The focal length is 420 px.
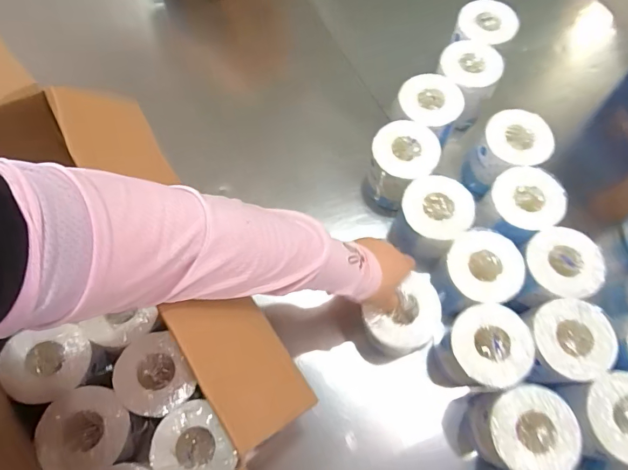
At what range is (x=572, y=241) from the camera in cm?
56.5

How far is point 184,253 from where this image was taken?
12.04 inches

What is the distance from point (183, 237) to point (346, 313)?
0.442m

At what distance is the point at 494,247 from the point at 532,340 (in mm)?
126

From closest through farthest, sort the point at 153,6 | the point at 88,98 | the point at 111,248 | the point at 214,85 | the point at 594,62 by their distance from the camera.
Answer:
the point at 111,248 < the point at 88,98 < the point at 594,62 < the point at 153,6 < the point at 214,85

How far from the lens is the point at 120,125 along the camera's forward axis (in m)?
0.467

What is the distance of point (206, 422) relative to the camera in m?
0.494

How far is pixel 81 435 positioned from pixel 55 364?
9.1 centimetres

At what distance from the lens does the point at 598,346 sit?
0.515m

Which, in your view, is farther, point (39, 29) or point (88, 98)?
point (39, 29)

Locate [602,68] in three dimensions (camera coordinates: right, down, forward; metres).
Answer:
(0.553, -0.319, 0.802)

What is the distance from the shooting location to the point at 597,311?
53.1cm

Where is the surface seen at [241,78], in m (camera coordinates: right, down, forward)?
(-0.196, -0.424, 1.136)

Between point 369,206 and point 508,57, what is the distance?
0.458 meters

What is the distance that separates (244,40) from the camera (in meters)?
1.065

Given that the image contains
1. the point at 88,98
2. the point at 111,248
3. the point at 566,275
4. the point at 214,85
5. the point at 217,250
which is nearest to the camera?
the point at 111,248

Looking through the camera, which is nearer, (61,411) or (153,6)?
(61,411)

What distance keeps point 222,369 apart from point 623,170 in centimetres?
91.1

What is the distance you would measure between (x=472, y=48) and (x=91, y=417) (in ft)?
2.574

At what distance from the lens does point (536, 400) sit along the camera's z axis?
1.615 ft

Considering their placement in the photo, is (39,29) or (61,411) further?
(39,29)

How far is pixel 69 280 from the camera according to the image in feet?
0.776

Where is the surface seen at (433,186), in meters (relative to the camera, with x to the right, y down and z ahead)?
(0.173, -0.071, 0.604)
